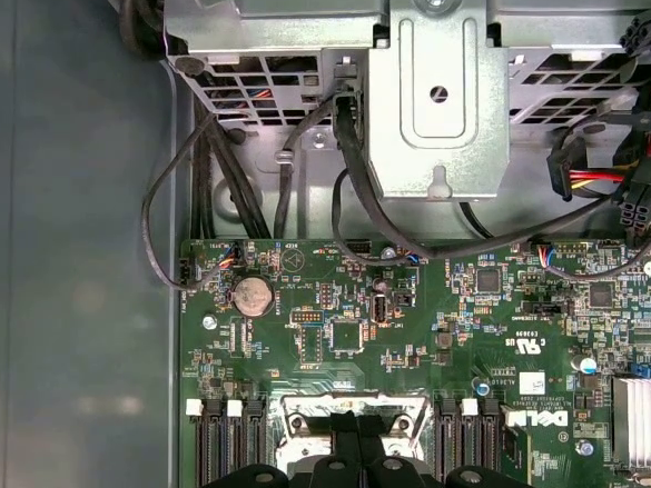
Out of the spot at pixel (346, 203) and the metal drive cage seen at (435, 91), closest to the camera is the metal drive cage seen at (435, 91).
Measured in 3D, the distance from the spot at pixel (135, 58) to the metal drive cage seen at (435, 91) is 0.13 m.
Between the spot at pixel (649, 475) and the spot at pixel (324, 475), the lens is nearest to the spot at pixel (324, 475).
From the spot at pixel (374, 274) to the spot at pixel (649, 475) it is 0.17 m.
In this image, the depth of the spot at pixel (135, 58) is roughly 0.19 m.
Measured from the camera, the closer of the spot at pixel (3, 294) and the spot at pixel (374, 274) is the spot at pixel (3, 294).
